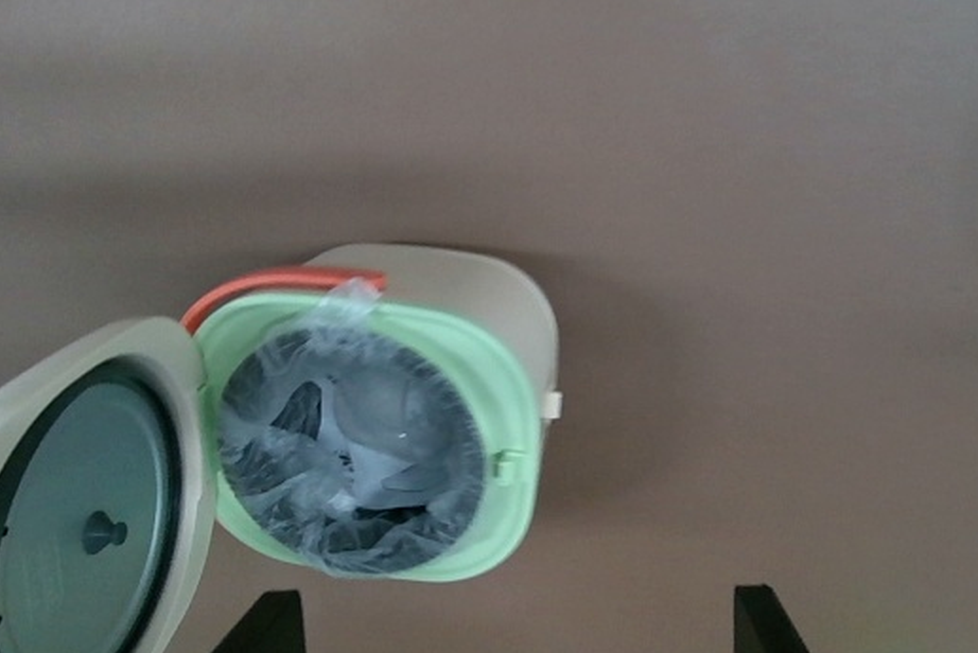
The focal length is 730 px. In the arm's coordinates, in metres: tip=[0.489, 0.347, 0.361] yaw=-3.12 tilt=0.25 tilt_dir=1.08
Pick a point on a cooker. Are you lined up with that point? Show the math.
Cooker: pixel (507, 318)
Spot straight below the gripper: (624, 226)
Error right in the picture ~ -0.057 m
Error up in the picture ~ -0.027 m
Picture right, in the arm's axes = (cos(yaw), sin(yaw)) = (cos(-3.12), sin(-3.12)) = (-1.000, -0.022)
Picture up, in the arm's axes = (-sin(yaw), cos(yaw)) = (0.022, -1.000)
Move = error right * picture right + error up * picture up = -0.057 * (-1.000, -0.022) + (-0.027) * (0.022, -1.000) = (0.056, 0.028) m
Target = tip + move = (0.489, 0.347) + (0.056, 0.028) = (0.545, 0.375) m
Distance to move = sqrt(0.056**2 + 0.028**2) = 0.063 m
Lined up (within 0.02 m)? 0.063 >= 0.02, so no
